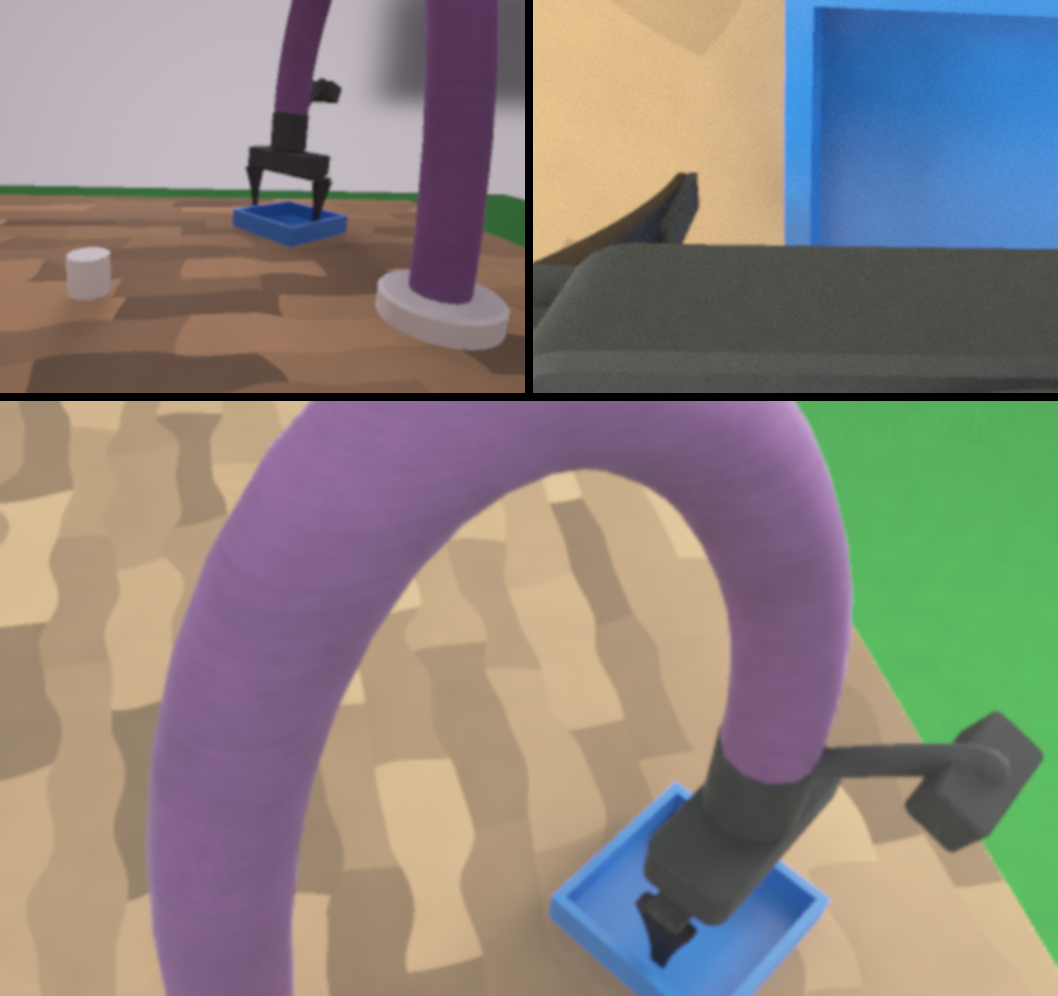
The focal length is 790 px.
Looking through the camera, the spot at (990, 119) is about 169 millimetres away.
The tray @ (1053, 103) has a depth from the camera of 165 millimetres.
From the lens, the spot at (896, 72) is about 167 millimetres away.
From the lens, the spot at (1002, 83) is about 165 millimetres away.
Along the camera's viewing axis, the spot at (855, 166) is 177 millimetres out.
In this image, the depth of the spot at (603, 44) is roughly 176 millimetres.
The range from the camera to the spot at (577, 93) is 182 millimetres.
